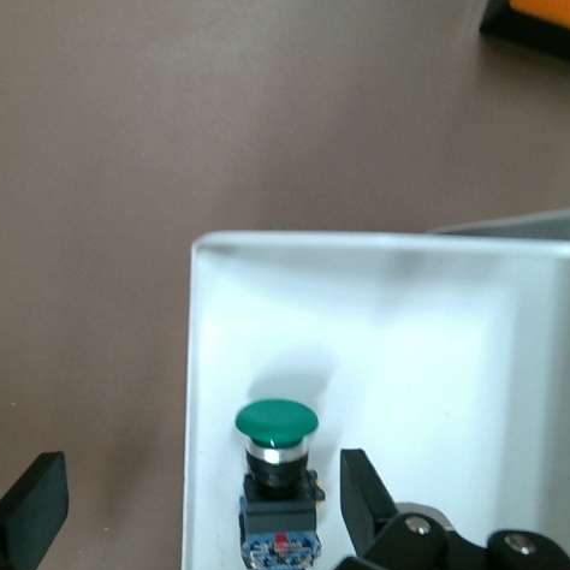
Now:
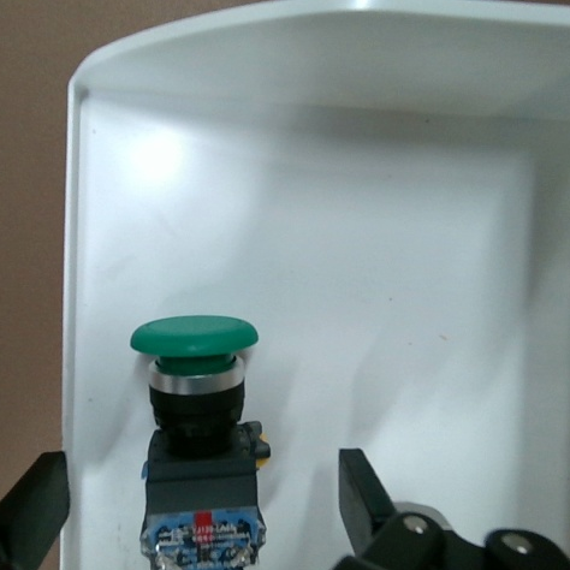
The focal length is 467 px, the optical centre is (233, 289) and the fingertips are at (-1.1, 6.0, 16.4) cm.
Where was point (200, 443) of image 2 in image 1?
[278, 490]
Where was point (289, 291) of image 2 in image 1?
[337, 380]
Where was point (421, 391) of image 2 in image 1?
[429, 449]
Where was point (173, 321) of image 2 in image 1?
[262, 409]
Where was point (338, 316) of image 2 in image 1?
[372, 397]
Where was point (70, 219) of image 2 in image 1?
[191, 335]
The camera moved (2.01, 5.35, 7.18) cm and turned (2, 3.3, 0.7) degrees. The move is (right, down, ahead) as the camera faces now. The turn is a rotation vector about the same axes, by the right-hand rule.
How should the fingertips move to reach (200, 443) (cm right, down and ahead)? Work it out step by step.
In image 1: (278, 490)
Lens distortion: small
Without the rotation = (278, 490) rotated by (-2, -3.3, -0.7) degrees = (254, 508)
Shift in y = 508 - 443 = 65 px
Pixels from centre = 508 - 289 = 219 px
Depth = (focal length * move down - pixels from centre * move ahead) / shift = (467 * 5.35 - 219 * 7.18) / 65 = (2498.45 - 1572.42) / 65 = 926.03 / 65 = 14.2 cm
Right of the camera = (x - centre x) * depth / focal length = (200 - 233) * 14.2 / 467 = -1.0 cm
Down from the camera = (y - centre y) * depth / focal length = (443 - 289) * 14.2 / 467 = 4.7 cm
Offset = (right, down, depth) - fingertips = (-1.0, 4.7, 14.2) - (-1.1, 6.0, 16.4) = (0.1, -1.3, -2.2) cm
Between the fingers? maybe
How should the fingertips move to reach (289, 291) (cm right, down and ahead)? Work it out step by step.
In image 1: (337, 380)
Lens distortion: small
Without the rotation = (337, 380) rotated by (-2, -3.3, -0.7) degrees = (311, 395)
Shift in y = 395 - 291 = 104 px
Pixels from centre = 395 - 289 = 106 px
Depth = (focal length * move down - pixels from centre * move ahead) / shift = (467 * 5.35 - 106 * 7.18) / 104 = (2498.45 - 761.08) / 104 = 1737.37 / 104 = 16.7 cm
Right of the camera = (x - centre x) * depth / focal length = (289 - 233) * 16.7 / 467 = 2.0 cm
Down from the camera = (y - centre y) * depth / focal length = (291 - 289) * 16.7 / 467 = 0.1 cm
Offset = (right, down, depth) - fingertips = (2.0, 0.1, 16.7) - (-1.1, 6.0, 16.4) = (3.1, -5.9, 0.3) cm
Between the fingers? no
